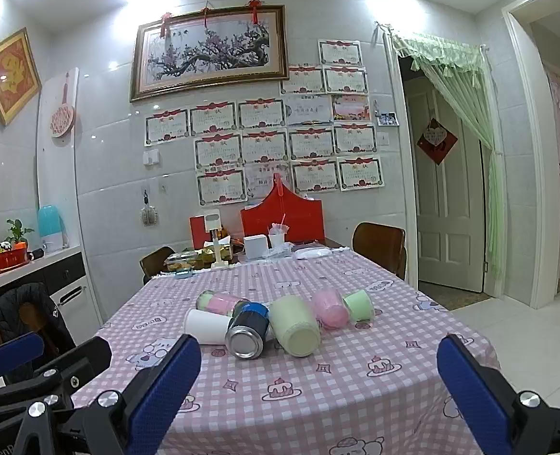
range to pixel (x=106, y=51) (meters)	1.5
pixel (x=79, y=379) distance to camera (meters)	0.1
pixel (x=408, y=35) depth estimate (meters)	1.6
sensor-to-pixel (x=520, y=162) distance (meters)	1.7
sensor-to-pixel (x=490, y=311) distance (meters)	1.8
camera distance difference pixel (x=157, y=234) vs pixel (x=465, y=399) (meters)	1.6
